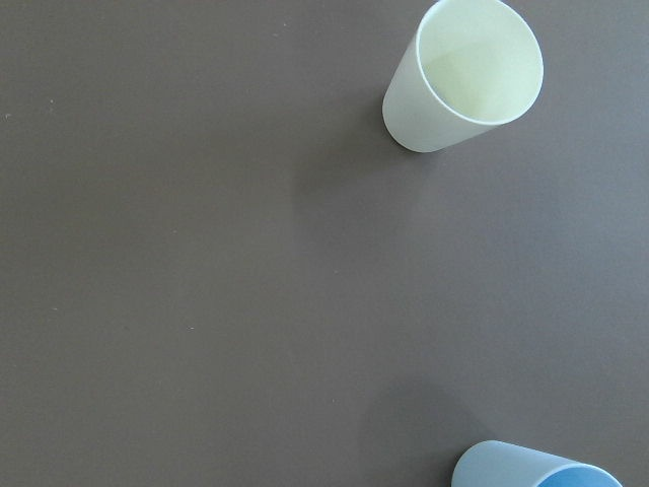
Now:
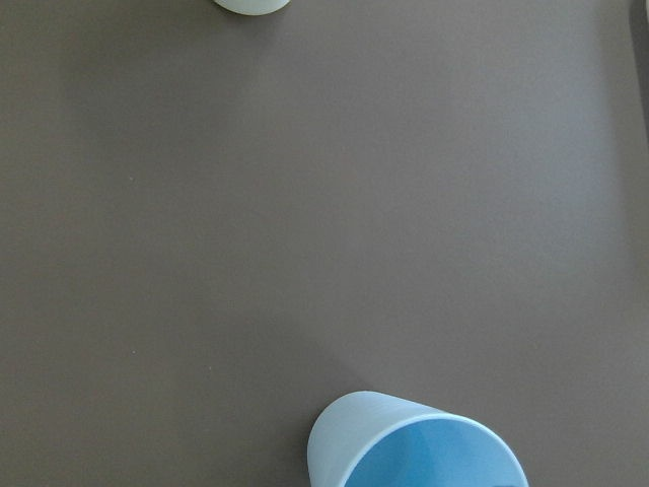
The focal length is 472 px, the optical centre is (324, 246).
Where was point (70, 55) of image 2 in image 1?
[299, 179]
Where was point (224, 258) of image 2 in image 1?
[397, 332]
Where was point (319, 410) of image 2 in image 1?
[459, 452]
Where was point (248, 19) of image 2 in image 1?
[419, 155]
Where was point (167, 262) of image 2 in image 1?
[358, 334]
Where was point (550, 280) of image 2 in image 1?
[629, 361]
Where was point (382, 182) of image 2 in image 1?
[509, 279]
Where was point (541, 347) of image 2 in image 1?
[621, 413]
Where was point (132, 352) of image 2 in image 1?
[332, 400]
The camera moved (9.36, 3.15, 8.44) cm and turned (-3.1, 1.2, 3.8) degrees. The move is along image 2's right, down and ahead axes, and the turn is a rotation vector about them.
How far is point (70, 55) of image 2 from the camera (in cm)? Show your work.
In image 1: (299, 179)
Lens distortion: small
Corrected for the turn = (299, 179) rotated by (3.1, -1.2, -3.8) degrees = (284, 155)
Disparity in x = 284 - 70 = 214 px
Pixels from centre = 284 - 324 = -40 px
Depth = (focal length * move right - pixels from centre * move ahead) / disparity = (472 * 9.36 - (-40) * 8.44) / 214 = (4417.92 - (-337.6)) / 214 = 4755.52 / 214 = 22.2 cm
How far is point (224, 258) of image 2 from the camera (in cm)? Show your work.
In image 1: (397, 332)
Lens distortion: small
Corrected for the turn = (397, 332) rotated by (3.1, -1.2, -3.8) degrees = (391, 301)
Disparity in x = 391 - 224 = 167 px
Pixels from centre = 391 - 324 = 67 px
Depth = (focal length * move right - pixels from centre * move ahead) / disparity = (472 * 9.36 - 67 * 8.44) / 167 = (4417.92 - 565.48) / 167 = 3852.44 / 167 = 23.1 cm
